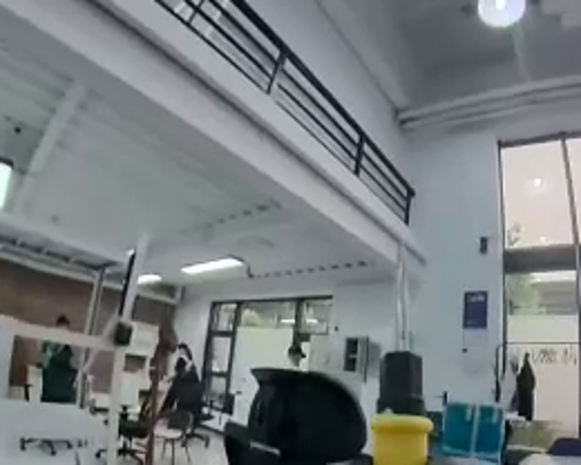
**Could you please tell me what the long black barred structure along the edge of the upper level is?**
A metal railing

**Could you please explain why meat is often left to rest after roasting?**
Resting lets the juices settle back through the meat, so less is lost when it is carved.

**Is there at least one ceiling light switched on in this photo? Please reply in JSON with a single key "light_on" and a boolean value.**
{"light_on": true}

**What's the depth to pixel (570, 262)? Tell me briefly.**
About 3.14 meters.

**Is it pixel (269, 204) or the white walls at (454, 213) that's farther from the camera? Tell me briefly.**
That's the white walls at (454, 213).

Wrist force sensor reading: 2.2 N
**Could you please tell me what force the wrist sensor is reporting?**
The wrist sensor is reporting a force of 2.2 N.

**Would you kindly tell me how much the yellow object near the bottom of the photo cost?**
I can't tell from the photo.

